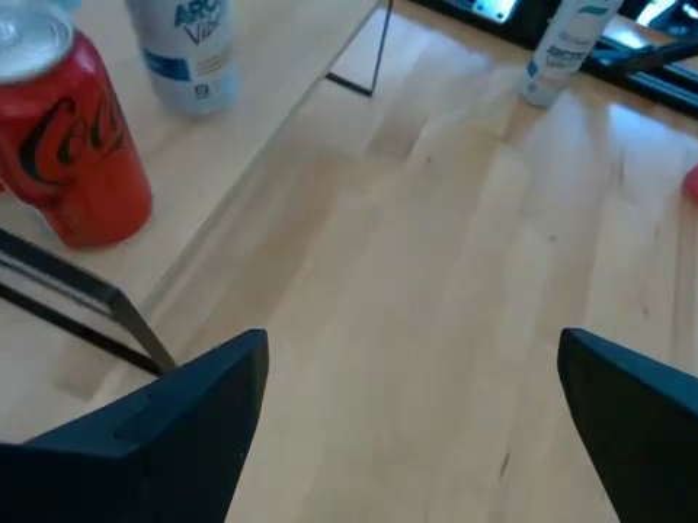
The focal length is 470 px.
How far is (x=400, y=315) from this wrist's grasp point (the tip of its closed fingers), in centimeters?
34.5

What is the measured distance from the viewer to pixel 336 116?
561 millimetres

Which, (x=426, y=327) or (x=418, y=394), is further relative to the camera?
(x=426, y=327)

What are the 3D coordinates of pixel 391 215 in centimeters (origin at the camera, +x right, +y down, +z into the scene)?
(4.6, -4.9, 50.4)

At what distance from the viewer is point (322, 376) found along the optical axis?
1.356ft

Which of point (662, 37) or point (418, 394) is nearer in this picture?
point (418, 394)

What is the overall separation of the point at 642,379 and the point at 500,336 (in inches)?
15.54

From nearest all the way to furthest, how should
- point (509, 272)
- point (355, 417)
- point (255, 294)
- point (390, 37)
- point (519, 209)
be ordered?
point (355, 417) → point (255, 294) → point (509, 272) → point (519, 209) → point (390, 37)

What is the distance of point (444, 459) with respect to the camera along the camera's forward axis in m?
0.393

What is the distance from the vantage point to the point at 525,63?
65.7 centimetres

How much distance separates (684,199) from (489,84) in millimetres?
287

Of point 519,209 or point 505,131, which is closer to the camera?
point 519,209

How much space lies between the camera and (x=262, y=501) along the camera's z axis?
36.2 centimetres

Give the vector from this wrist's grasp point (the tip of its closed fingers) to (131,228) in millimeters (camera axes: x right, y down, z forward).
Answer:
(-141, -39, 171)

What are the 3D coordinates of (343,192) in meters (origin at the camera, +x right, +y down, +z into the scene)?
(-0.005, -0.074, 0.510)

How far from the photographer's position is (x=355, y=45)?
2.044 feet

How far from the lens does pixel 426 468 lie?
0.388 meters

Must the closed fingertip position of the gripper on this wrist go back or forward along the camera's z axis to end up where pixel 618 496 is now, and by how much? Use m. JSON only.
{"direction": "back", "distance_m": 0.027}

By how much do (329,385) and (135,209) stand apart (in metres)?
0.221

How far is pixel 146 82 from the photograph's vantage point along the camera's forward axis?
1.168 ft

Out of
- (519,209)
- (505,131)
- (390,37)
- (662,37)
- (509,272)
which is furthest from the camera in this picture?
(662,37)

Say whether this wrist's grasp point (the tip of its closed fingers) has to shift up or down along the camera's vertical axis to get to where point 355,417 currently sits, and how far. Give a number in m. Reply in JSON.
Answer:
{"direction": "down", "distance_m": 0.113}

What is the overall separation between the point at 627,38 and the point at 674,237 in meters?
0.361

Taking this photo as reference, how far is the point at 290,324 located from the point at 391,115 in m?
0.295

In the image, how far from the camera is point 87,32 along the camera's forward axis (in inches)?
14.67

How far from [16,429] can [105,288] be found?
21.2 centimetres

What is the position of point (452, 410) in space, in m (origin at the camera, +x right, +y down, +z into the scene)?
(0.093, 0.132, 0.414)
